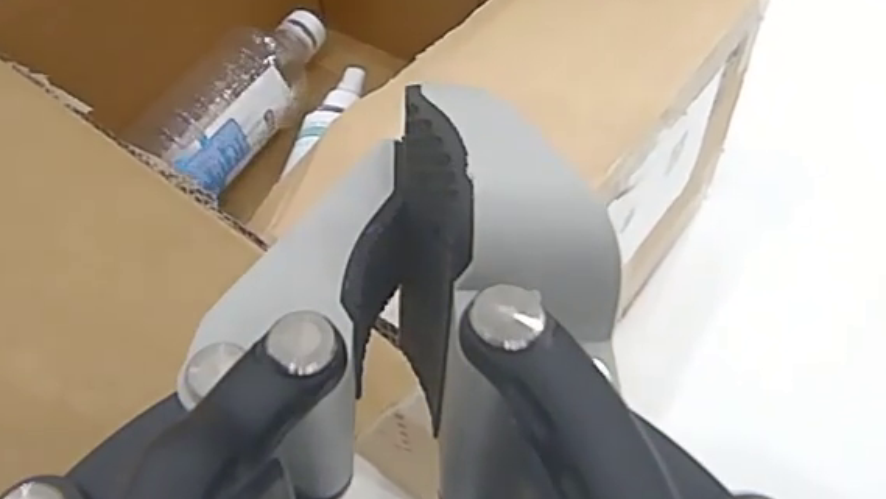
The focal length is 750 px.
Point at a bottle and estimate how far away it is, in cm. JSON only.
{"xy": [237, 97], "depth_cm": 45.7}
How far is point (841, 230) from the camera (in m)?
0.408
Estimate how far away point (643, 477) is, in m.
0.071
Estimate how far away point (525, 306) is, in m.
0.087
